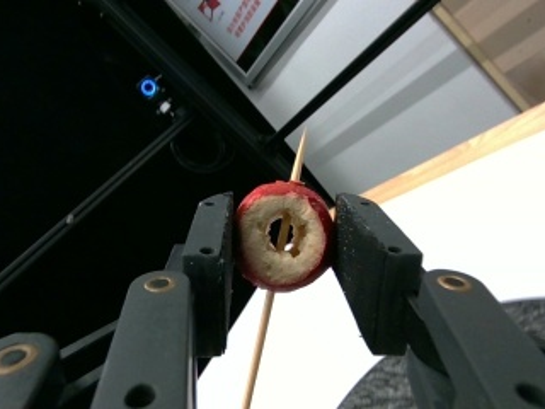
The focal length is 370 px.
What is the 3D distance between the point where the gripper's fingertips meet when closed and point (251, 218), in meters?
0.012

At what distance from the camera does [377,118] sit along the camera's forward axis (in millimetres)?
1595

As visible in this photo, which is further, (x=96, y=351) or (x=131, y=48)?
(x=131, y=48)

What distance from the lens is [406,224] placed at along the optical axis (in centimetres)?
37.8

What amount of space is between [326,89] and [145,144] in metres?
0.716

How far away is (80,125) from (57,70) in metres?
0.223

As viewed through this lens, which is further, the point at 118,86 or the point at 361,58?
the point at 118,86

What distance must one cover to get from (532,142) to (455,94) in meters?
1.235

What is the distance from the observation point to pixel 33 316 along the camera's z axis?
3.515 feet

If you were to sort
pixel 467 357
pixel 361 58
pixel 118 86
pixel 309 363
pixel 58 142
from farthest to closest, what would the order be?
pixel 118 86
pixel 58 142
pixel 361 58
pixel 309 363
pixel 467 357

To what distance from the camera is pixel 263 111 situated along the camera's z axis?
184.6 centimetres

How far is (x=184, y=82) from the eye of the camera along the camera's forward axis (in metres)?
1.447

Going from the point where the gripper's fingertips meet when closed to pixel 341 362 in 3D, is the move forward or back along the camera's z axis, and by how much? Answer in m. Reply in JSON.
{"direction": "forward", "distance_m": 0.181}

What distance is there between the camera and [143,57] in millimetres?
1459

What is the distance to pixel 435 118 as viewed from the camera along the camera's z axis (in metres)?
1.484

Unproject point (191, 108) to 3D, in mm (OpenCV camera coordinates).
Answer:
(-341, -404, 1536)

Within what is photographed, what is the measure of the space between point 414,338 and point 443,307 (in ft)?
0.043

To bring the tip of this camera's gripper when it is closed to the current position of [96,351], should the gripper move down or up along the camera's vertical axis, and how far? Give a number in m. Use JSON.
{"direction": "down", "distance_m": 0.020}

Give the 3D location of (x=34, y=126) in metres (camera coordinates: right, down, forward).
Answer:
(-0.814, -0.266, 1.220)

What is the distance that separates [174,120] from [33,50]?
0.556 m

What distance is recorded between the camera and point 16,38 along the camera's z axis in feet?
4.138

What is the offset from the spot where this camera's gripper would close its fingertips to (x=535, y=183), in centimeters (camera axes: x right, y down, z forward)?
(18.7, -2.2, 16.3)

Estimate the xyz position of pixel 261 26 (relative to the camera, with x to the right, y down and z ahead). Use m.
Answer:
(-0.049, -0.766, 1.583)

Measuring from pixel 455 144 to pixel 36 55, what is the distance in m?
1.623

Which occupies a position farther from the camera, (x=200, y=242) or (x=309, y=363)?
(x=309, y=363)

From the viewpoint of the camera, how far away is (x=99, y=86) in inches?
54.56

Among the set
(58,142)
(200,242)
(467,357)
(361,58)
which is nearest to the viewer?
(467,357)
